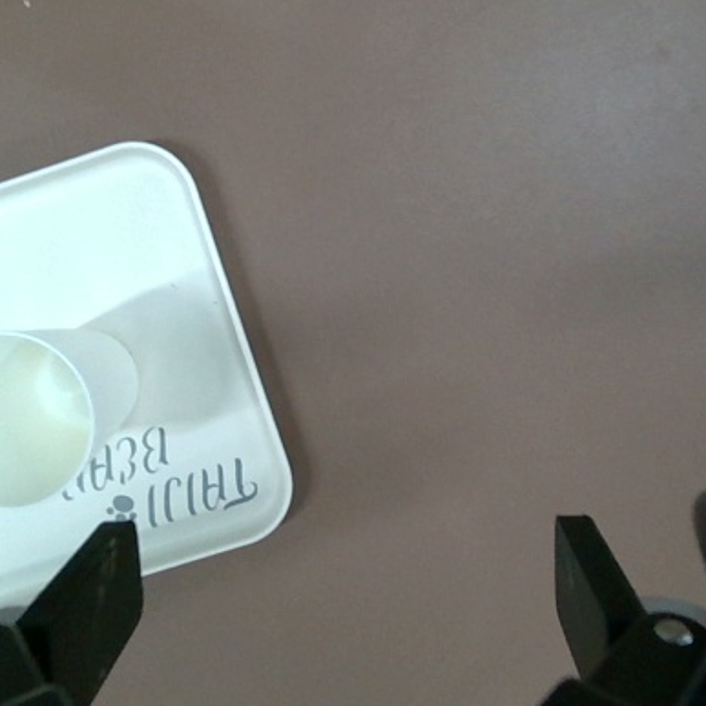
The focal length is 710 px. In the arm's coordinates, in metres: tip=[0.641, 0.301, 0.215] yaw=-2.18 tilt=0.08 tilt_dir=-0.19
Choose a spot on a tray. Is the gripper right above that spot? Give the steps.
Tray: at (197, 287)
Where the gripper would land: (381, 363)
Error right in the picture ≈ -0.097 m
Error up in the picture ≈ 0.042 m
Picture right, in the arm's axes = (cos(yaw), sin(yaw)) = (cos(-2.18), sin(-2.18)) = (-0.572, -0.820)
Picture up, in the arm's axes = (-sin(yaw), cos(yaw)) = (0.820, -0.572)
Move = error right · picture right + error up · picture up = -0.097 · (-0.572, -0.820) + 0.042 · (0.820, -0.572) = (0.090, 0.056) m
New position = tip + move = (0.641, 0.301) + (0.090, 0.056) = (0.731, 0.357) m
Length of the move = √(0.090² + 0.056²) = 0.106 m
Lined up (within 0.02 m)? 0.106 ≥ 0.02, so no
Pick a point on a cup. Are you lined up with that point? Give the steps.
Cup: at (10, 415)
Where the gripper would land: (381, 363)
Error right in the picture ≈ -0.181 m
Error up in the picture ≈ -0.017 m
Picture right, in the arm's axes = (cos(yaw), sin(yaw)) = (cos(-2.18), sin(-2.18)) = (-0.572, -0.820)
Picture up, in the arm's axes = (-sin(yaw), cos(yaw)) = (0.820, -0.572)
Move = error right · picture right + error up · picture up = -0.181 · (-0.572, -0.820) + (-0.017) · (0.820, -0.572) = (0.090, 0.158) m
New position = tip + move = (0.641, 0.301) + (0.090, 0.158) = (0.731, 0.459) m
Length of the move = √(0.090² + 0.158²) = 0.182 m
Lined up (within 0.02 m)? 0.182 ≥ 0.02, so no
